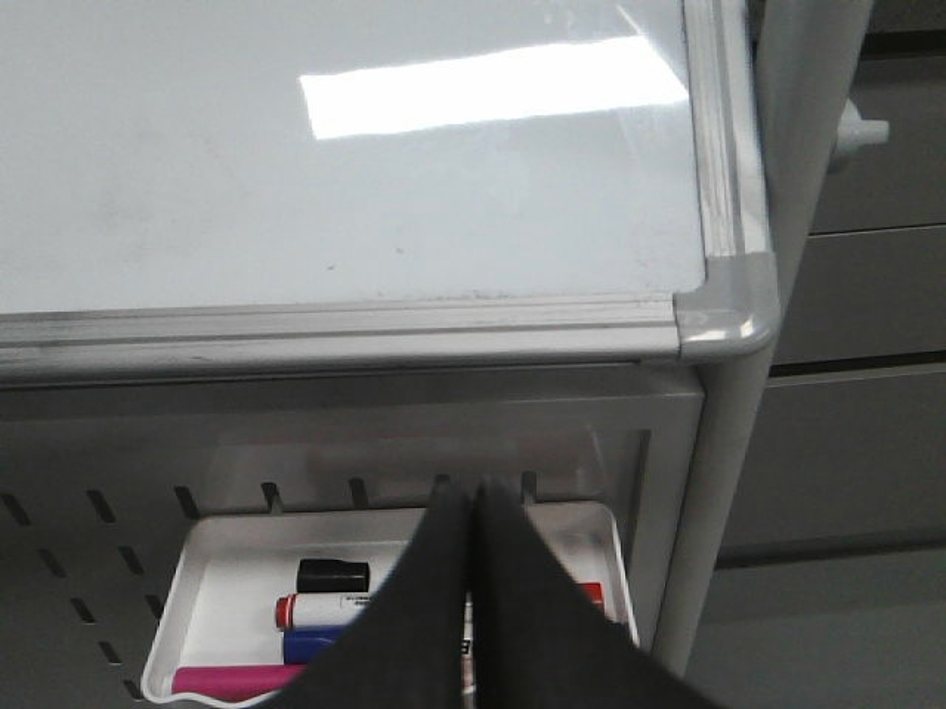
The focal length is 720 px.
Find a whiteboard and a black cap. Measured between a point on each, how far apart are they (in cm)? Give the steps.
Whiteboard: pixel (297, 194), depth ~ 23.4 cm
Black cap: pixel (333, 573), depth ~ 33.2 cm
Gap across the image ~ 15.4 cm
Depth gap = 33.2 - 23.4 = 9.8 cm
Total distance = sqrt(gap across the image**2 + depth gap**2) = sqrt(15.4**2 + 9.8**2) = 18.3 cm
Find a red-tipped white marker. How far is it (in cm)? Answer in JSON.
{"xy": [333, 609], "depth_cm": 31.9}
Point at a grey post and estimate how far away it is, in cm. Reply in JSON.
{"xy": [739, 445], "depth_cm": 30.4}
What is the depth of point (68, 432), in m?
0.30
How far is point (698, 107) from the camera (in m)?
0.24
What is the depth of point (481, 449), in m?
0.32
